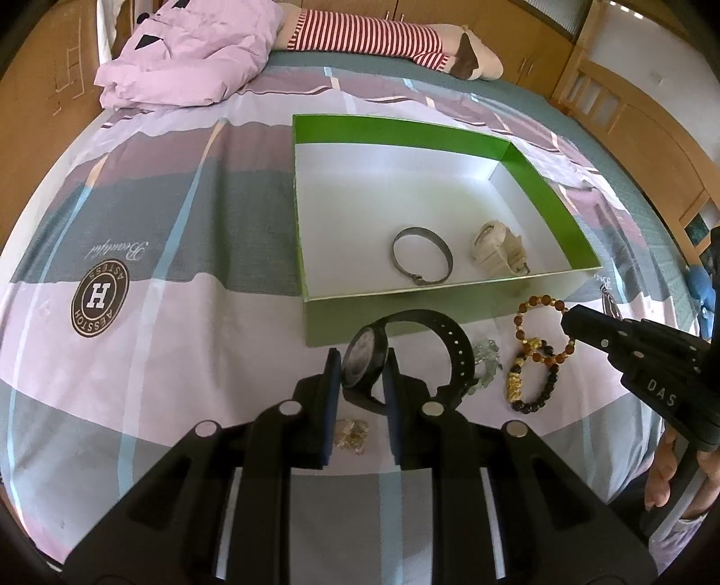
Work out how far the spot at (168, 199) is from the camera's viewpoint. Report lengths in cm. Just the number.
23.5
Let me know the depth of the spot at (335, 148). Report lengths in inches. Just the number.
10.3
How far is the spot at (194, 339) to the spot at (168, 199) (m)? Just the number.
0.173
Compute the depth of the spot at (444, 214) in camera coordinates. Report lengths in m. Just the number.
0.280
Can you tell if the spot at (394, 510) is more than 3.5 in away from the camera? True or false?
true
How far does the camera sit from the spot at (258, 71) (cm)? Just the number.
43.5
